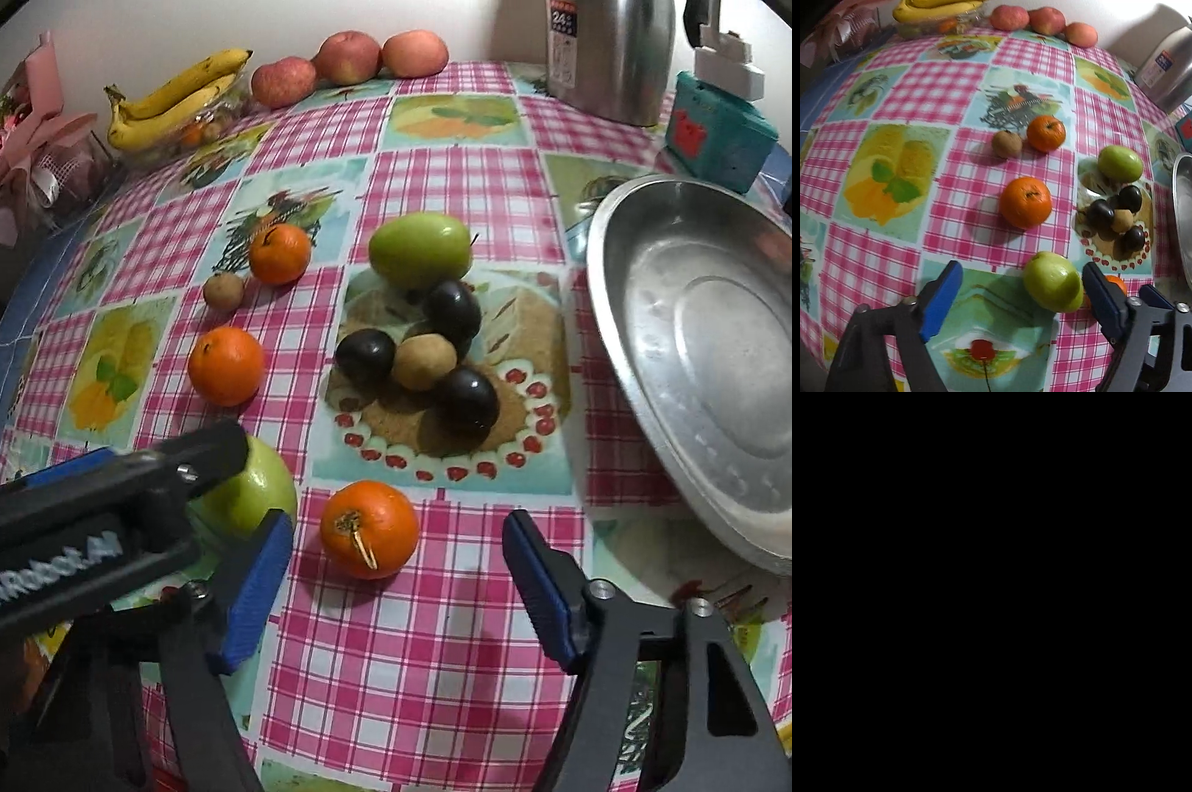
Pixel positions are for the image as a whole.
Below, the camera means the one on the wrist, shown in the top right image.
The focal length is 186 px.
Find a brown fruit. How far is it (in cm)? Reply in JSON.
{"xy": [1006, 144], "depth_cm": 14.8}
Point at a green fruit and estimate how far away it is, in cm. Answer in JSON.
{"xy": [1052, 285], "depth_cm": 11.4}
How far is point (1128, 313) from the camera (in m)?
0.07
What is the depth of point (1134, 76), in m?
0.27
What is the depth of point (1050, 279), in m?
0.12
